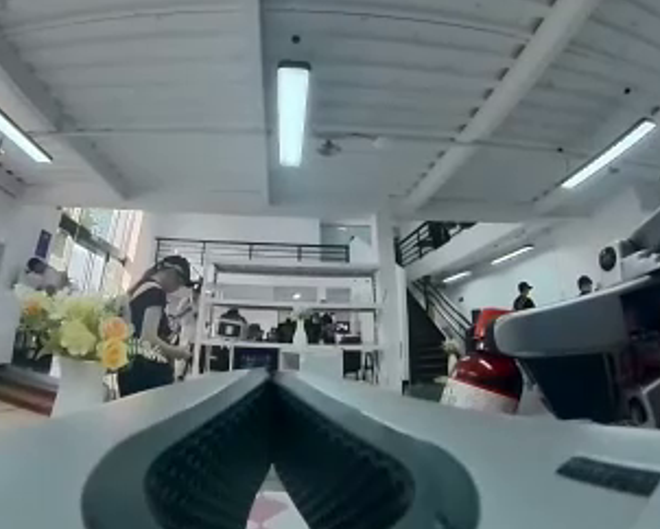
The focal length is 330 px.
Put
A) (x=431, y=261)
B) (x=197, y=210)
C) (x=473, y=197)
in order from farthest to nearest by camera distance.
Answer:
(x=431, y=261), (x=473, y=197), (x=197, y=210)

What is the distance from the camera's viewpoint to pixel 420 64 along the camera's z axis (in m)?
2.178

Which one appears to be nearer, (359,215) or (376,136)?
(376,136)

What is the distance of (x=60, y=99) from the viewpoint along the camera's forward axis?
2.109 metres

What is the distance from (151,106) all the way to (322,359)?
2.506 metres

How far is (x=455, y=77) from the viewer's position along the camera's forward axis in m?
2.325

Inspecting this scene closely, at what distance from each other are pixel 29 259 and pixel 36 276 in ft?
1.081

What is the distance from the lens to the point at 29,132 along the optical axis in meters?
2.383

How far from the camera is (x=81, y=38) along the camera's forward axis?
5.125 ft

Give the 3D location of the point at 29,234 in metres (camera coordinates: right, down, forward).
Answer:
(-4.568, -0.258, 3.833)

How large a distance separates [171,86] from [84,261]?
14.201ft

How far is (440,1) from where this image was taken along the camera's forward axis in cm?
163.9

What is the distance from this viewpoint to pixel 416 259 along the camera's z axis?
313.62 inches

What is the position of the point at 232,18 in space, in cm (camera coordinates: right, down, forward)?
(-57.6, -153.8, 164.6)

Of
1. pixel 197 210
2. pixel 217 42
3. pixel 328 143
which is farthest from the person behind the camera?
pixel 197 210

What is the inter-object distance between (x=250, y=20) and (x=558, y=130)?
321.5 cm

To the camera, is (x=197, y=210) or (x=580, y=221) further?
(x=580, y=221)

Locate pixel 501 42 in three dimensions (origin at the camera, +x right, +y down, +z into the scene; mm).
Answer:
(1301, -1514, 1954)

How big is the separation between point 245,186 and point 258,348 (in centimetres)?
232.7

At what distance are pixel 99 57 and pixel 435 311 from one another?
8028mm

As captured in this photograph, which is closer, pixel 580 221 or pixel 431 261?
pixel 580 221

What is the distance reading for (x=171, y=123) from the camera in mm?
2647

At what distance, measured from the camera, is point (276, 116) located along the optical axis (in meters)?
2.715
